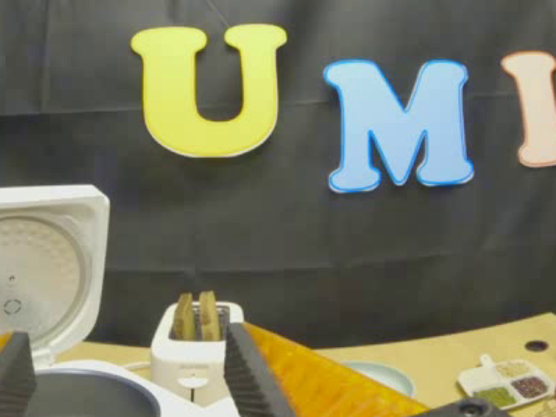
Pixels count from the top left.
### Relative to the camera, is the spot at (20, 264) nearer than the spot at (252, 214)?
Yes.

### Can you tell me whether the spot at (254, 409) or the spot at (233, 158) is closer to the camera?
The spot at (254, 409).

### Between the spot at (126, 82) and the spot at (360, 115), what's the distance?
552 millimeters.

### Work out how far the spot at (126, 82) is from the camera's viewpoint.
948 millimeters.

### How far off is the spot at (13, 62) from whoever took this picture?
925 millimeters.

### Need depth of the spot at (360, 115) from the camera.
994 millimeters.

